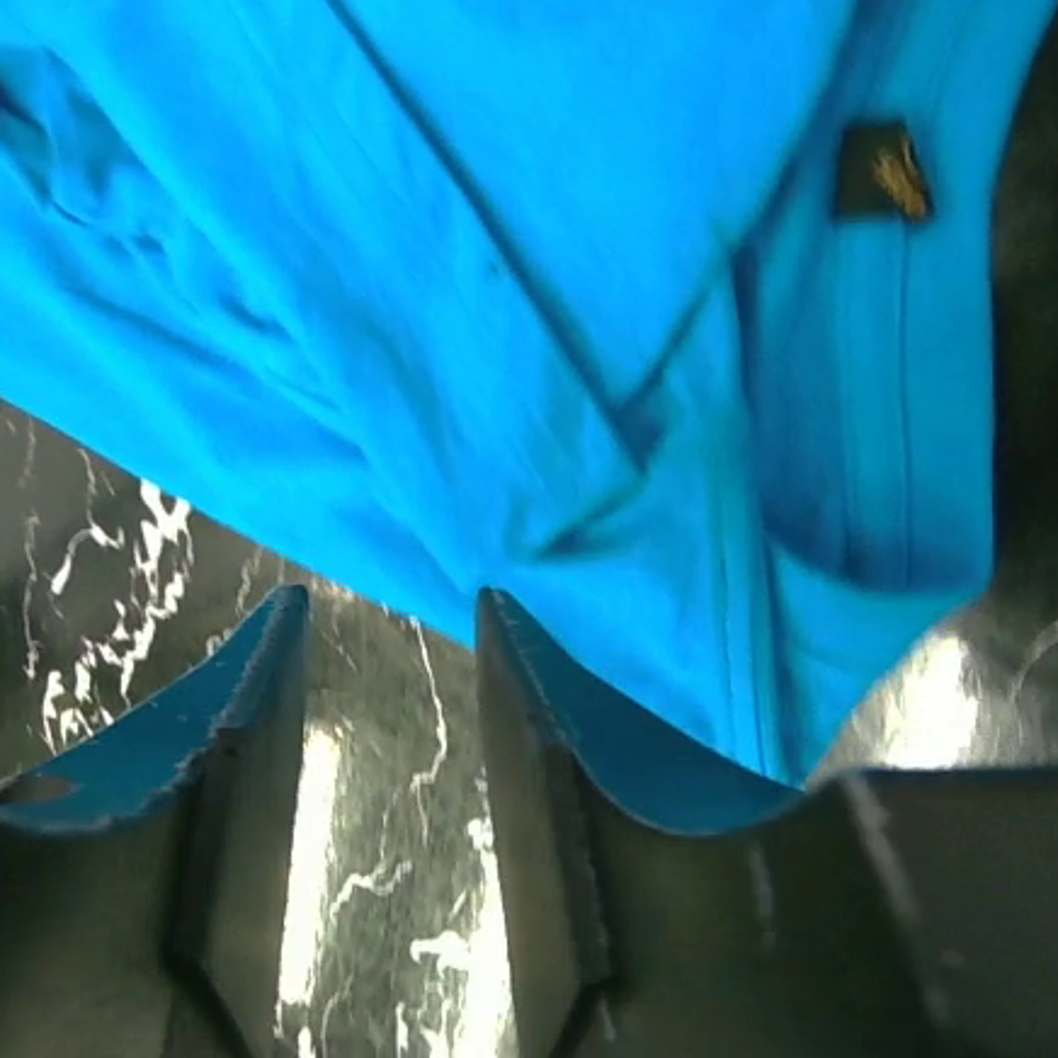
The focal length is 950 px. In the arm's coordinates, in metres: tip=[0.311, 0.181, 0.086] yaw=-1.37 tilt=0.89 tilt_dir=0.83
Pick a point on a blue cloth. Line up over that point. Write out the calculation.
Blue cloth: at (399, 222)
Going straight down, the gripper lands at: (572, 528)
Gap right in the picture ≈ -0.045 m
Gap up in the picture ≈ 0.065 m
Picture right, in the arm's axes = (cos(yaw), sin(yaw)) = (cos(-1.37), sin(-1.37)) = (0.199, -0.980)
Picture up, in the arm's axes = (-sin(yaw), cos(yaw)) = (0.980, 0.199)
Move = gap right · picture right + gap up · picture up = -0.045 · (0.199, -0.980) + 0.065 · (0.980, 0.199) = (0.055, 0.057) m
New position = tip + move = (0.311, 0.181) + (0.055, 0.057) = (0.366, 0.238) m
Distance to move = √(0.055² + 0.057²) = 0.079 m
Lined up to begin with (within 0.02 m)? 0.079 ≥ 0.02, so no
